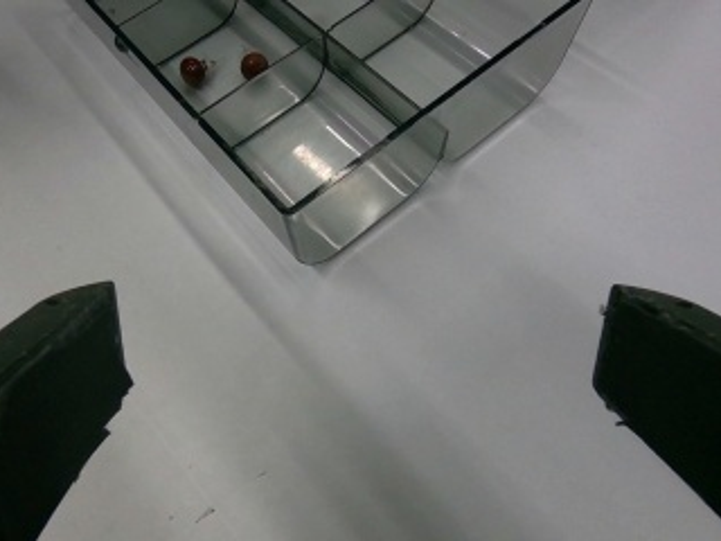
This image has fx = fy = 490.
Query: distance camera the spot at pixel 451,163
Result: Roughly 182 mm.
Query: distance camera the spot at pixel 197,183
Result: Roughly 180 mm.
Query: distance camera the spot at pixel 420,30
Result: Roughly 207 mm.
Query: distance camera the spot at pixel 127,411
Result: Roughly 147 mm.
